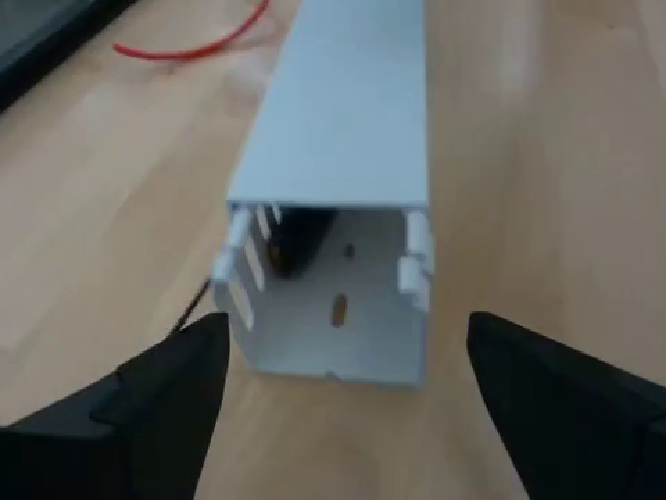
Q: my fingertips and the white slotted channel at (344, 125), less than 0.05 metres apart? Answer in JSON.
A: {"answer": false}
